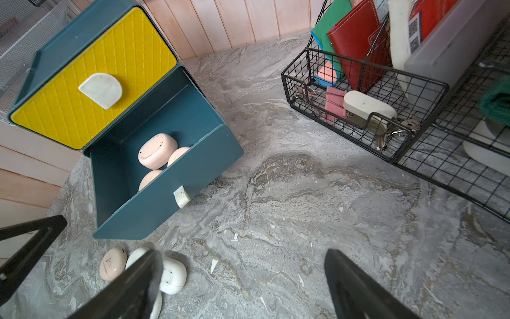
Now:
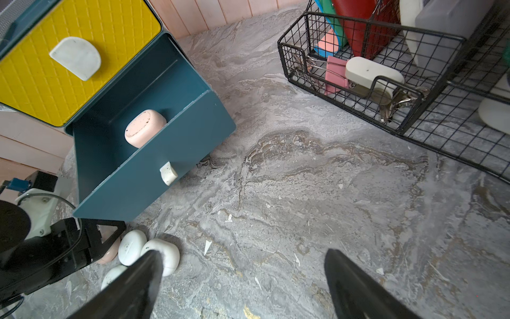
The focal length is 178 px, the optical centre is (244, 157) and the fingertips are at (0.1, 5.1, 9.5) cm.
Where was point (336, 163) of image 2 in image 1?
[336, 186]
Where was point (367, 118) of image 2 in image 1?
[364, 145]
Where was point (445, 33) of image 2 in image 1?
[430, 78]
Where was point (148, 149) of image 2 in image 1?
[165, 175]
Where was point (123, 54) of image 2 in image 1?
[142, 85]
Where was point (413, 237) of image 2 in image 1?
[408, 261]
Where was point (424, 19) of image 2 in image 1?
[412, 65]
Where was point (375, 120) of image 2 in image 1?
[371, 148]
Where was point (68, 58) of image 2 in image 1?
[94, 91]
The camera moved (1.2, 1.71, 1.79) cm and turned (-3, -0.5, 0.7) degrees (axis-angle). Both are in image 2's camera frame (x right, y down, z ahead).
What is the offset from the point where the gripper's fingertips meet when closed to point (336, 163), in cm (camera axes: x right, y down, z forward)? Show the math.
In image 1: (336, 186)
Lens distortion: small
Corrected for the turn = (336, 186) rotated by (3, 0.5, -0.7) degrees = (338, 175)
Disparity in y = 175 - 163 = 12 px
Pixels from centre = 175 - 157 = 18 px
Depth = (focal length * move down - pixels from centre * move ahead) / disparity = (178 * 1.71 - 18 * 1.79) / 12 = (304.38 - 32.22) / 12 = 272.16 / 12 = 22.7 cm
Right of the camera = (x - centre x) * depth / focal length = (336 - 244) * 22.7 / 178 = 11.7 cm
Down from the camera = (y - centre y) * depth / focal length = (163 - 157) * 22.7 / 178 = 0.8 cm
Offset = (right, down, depth) - fingertips = (11.7, 0.8, 22.7) - (0.1, 5.1, 9.5) = (11.6, -4.3, 13.2) cm
Between the fingers? no
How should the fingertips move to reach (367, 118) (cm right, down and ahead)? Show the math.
In image 1: (364, 145)
Lens distortion: small, but non-square pixels can throw off triangulation
Depth by eye ~ 23.5 cm
Right of the camera ~ 16.3 cm
Down from the camera ~ -4.8 cm
Offset = (right, down, depth) - fingertips = (16.3, -4.8, 23.5) - (0.1, 5.1, 9.5) = (16.2, -9.9, 14.0) cm
Between the fingers? no
